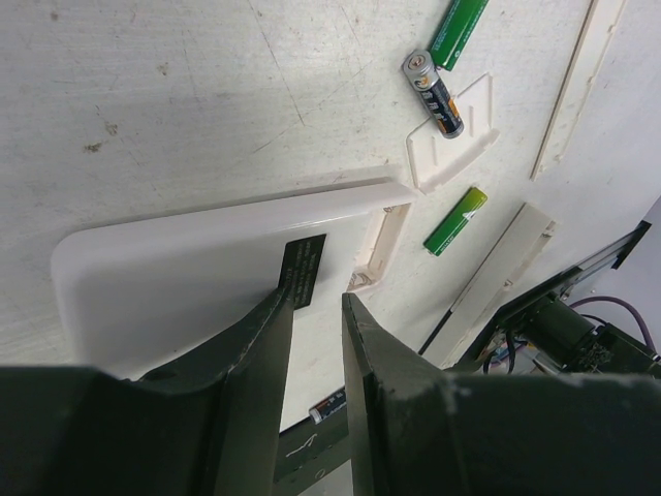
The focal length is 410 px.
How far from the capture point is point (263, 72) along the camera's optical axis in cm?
11.4

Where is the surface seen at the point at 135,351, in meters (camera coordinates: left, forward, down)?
(0.057, 0.120, 0.029)

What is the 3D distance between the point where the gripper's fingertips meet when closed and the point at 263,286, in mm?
20

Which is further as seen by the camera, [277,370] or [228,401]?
[277,370]

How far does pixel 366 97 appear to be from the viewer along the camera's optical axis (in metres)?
0.141

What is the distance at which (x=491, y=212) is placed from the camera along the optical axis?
26.0cm

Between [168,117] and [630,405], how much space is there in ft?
0.359

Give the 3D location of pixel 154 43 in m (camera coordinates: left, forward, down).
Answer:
(0.040, 0.093, -0.048)

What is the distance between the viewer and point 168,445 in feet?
0.163

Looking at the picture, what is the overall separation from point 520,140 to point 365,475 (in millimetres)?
212

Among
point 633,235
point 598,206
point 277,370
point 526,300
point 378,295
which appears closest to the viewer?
point 277,370

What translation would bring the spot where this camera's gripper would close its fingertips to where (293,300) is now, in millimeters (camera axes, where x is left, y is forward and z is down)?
(8, 6, 1)

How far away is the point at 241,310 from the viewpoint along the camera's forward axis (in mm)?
139

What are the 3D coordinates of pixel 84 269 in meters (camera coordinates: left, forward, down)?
(0.061, 0.100, 0.004)

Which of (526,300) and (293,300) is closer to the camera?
(293,300)

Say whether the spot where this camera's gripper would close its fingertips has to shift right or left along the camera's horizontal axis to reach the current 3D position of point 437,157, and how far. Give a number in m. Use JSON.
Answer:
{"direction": "right", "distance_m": 0.054}

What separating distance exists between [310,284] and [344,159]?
4.9 cm

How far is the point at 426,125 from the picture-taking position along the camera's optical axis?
16.8 cm

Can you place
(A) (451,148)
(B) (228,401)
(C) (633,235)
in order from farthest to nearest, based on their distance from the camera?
(C) (633,235)
(A) (451,148)
(B) (228,401)

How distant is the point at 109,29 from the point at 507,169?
216mm

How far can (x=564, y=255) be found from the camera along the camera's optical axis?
17.53 inches

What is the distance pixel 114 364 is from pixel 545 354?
0.475 meters

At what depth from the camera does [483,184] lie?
23.2 cm

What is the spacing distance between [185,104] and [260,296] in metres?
0.066

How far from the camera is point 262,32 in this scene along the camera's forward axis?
10.7 centimetres

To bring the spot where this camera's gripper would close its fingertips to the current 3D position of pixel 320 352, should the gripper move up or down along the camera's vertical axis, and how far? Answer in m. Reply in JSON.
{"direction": "down", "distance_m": 0.041}

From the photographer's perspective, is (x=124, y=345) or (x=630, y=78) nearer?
(x=124, y=345)
